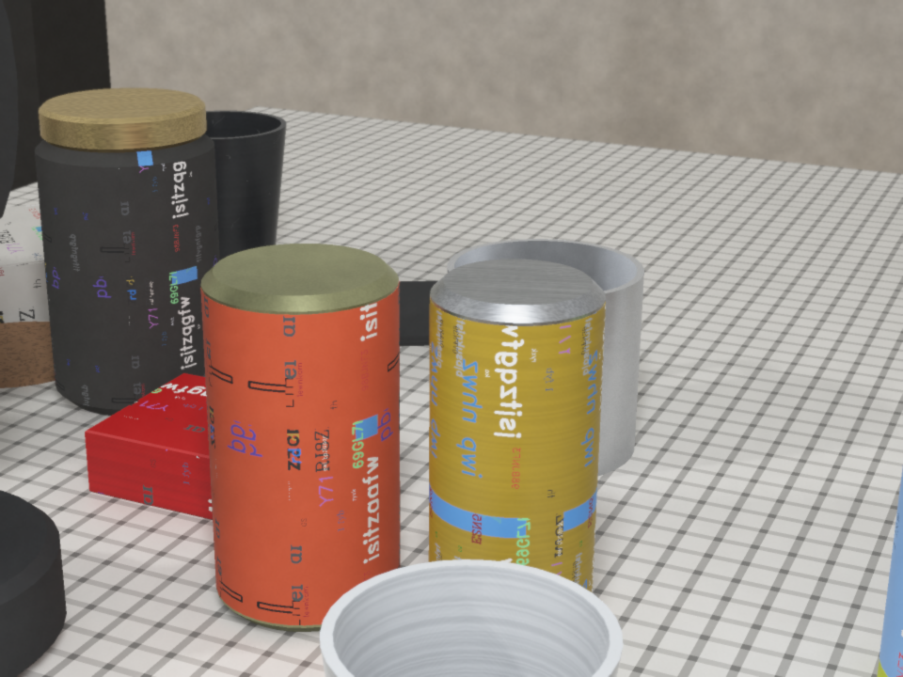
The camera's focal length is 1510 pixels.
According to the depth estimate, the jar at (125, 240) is 65.9 cm from the camera.
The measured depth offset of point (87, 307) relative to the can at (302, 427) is 18.3 cm.
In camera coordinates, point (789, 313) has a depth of 83.7 cm.
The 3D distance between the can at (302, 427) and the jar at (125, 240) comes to 20.7 cm.
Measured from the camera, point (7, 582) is 48.0 cm away.
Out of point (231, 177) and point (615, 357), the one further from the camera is point (231, 177).
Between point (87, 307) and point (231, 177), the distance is 16.5 cm.
